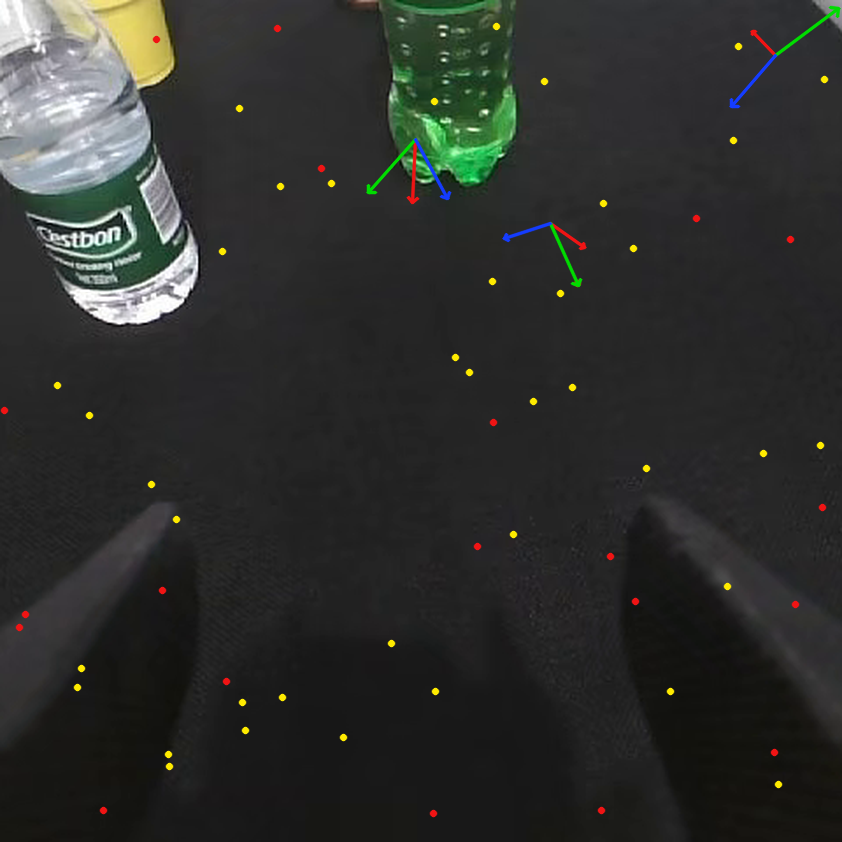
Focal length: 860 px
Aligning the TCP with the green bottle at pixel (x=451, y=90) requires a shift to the right.
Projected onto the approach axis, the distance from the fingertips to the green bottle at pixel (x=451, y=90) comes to 11.6 inches.
